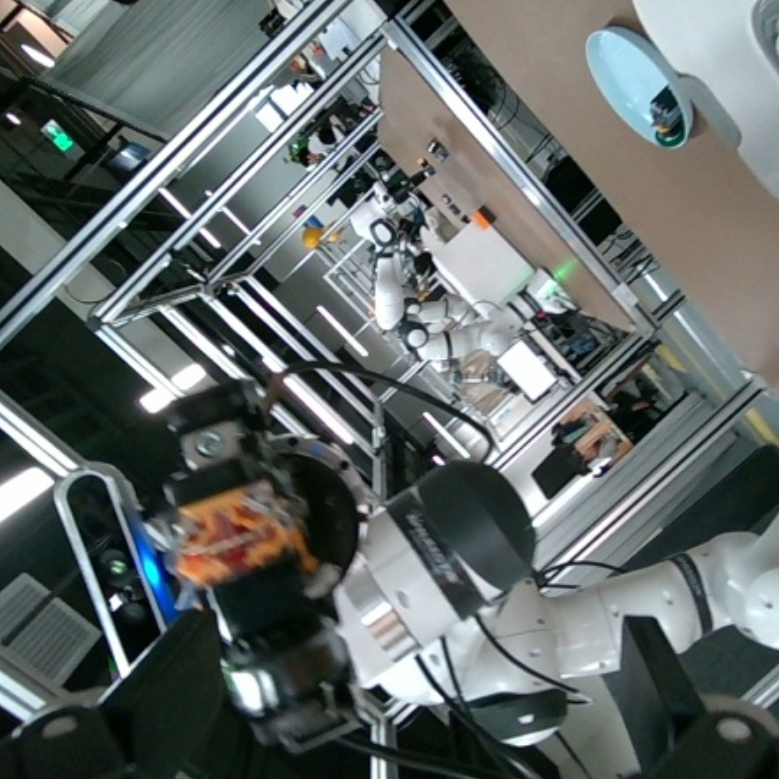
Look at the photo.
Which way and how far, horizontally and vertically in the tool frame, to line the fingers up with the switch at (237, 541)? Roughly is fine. 9 cm to the left, 3 cm down
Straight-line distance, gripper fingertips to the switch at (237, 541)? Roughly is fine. approximately 17 cm
